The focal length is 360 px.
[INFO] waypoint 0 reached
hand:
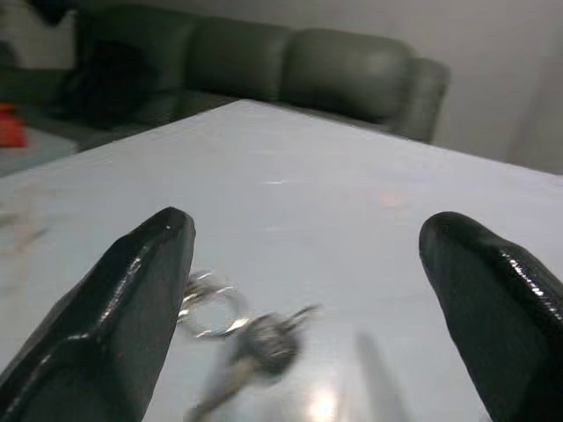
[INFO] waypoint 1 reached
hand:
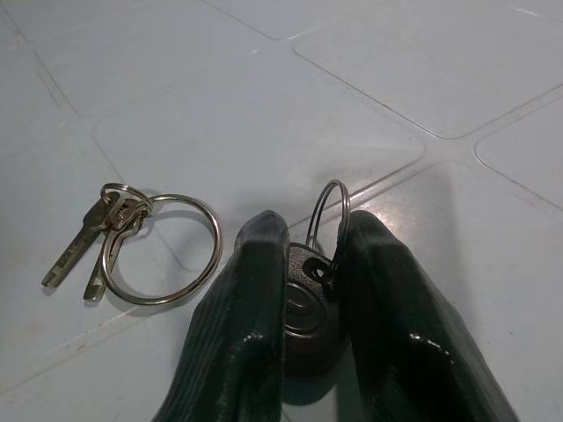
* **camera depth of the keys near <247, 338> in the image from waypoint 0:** 21.6 centimeters
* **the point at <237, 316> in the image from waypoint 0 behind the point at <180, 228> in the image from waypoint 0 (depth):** 14.1 centimeters
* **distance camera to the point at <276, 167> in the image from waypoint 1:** 13.7 centimeters
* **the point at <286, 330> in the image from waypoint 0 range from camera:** 21.5 centimeters
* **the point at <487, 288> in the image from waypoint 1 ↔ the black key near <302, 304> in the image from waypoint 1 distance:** 5.2 centimeters
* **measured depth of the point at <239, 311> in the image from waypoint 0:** 23.4 centimeters
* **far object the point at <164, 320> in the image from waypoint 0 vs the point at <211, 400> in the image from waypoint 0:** The point at <211, 400> in the image from waypoint 0
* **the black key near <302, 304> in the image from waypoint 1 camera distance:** 9.4 centimeters
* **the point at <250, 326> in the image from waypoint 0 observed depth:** 22.5 centimeters
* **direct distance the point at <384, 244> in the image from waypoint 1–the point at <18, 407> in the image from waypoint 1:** 10.2 centimeters
